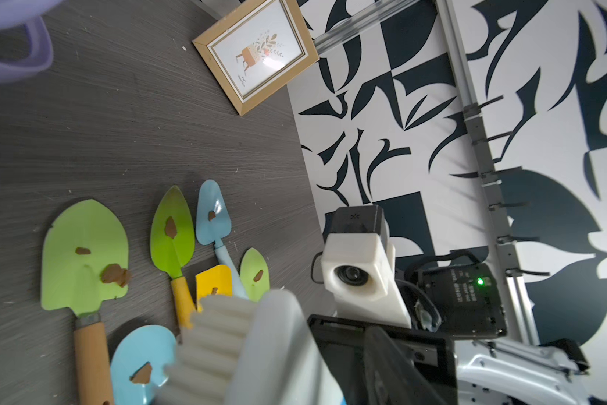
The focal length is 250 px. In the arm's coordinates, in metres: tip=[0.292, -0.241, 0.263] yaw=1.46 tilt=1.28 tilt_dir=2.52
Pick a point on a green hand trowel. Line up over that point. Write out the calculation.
Green hand trowel: pixel (86, 246)
Spot straight below the gripper: (44, 349)
Gap right in the image ≈ -0.003 m
Gap up in the image ≈ 0.082 m
Image right, in the arm's axes = (cos(yaw), sin(yaw)) = (cos(1.46), sin(1.46)) = (0.111, 0.994)
Image up, in the arm's axes = (-sin(yaw), cos(yaw)) = (-0.994, 0.111)
Move = gap right × image right + gap up × image up = -0.003 × (0.111, 0.994) + 0.082 × (-0.994, 0.111) = (-0.082, 0.006) m
New position = tip + move = (0.292, -0.241) + (-0.082, 0.006) = (0.210, -0.235) m
Length of the move = √((-0.082)² + 0.006²) = 0.082 m
Lined up before moving (within 0.02 m)? 0.082 ≥ 0.02, so no
